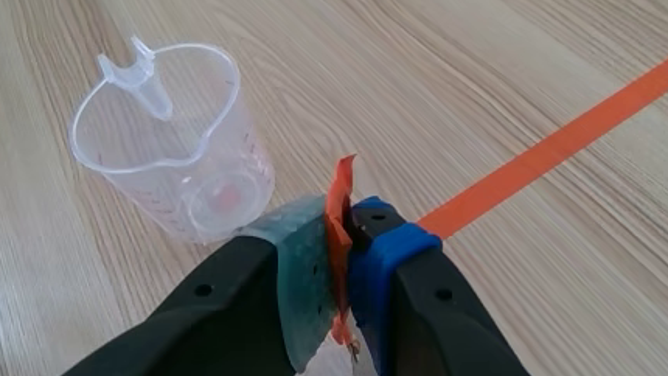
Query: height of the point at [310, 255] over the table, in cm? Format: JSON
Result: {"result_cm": 18.7}
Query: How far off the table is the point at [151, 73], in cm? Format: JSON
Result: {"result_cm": 7.6}
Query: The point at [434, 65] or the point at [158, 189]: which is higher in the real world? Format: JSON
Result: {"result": "point at [158, 189]"}
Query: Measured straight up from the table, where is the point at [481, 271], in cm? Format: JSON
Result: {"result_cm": 0.0}
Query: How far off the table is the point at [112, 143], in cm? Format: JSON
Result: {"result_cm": 6.3}
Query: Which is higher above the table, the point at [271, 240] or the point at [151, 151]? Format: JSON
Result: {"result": "point at [271, 240]"}
